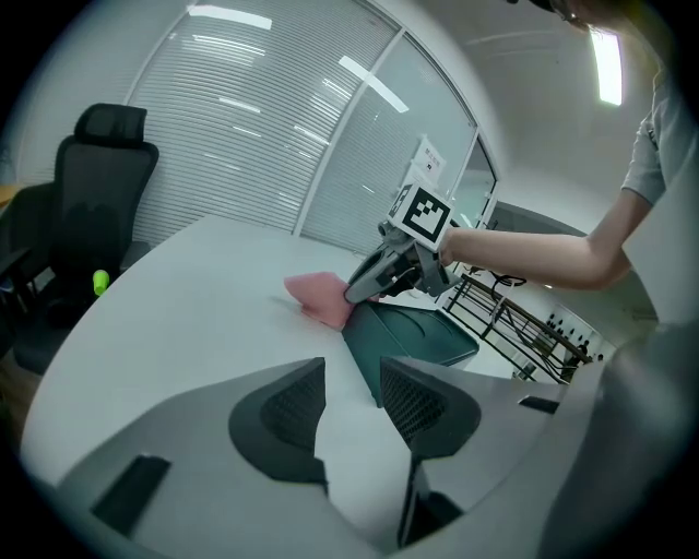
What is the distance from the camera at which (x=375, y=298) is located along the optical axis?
0.27 m

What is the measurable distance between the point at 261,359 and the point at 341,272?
1.451 feet

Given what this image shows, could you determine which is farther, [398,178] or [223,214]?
[398,178]

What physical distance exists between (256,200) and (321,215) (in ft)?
1.15

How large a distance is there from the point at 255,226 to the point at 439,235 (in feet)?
2.60

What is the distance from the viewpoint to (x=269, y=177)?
26.20 inches

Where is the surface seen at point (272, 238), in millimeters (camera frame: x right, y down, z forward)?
(-318, -165, 638)

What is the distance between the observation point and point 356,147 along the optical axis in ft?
2.51

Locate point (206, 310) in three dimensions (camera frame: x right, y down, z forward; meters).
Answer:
(-0.209, 0.047, 0.196)

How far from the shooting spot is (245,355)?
0.17m

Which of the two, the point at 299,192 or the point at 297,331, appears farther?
the point at 299,192

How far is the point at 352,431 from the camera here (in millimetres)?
135

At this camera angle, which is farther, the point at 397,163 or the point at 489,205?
the point at 489,205

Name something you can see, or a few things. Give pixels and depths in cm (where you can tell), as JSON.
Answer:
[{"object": "black office chair", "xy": [94, 207]}, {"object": "pink cloth", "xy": [321, 295], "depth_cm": 26.2}, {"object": "flat dark green box", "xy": [421, 332], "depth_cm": 25.3}]

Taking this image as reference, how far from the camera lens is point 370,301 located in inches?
10.26

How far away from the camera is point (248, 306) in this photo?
247 millimetres

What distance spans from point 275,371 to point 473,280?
2.50 m

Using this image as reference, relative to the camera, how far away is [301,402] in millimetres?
80
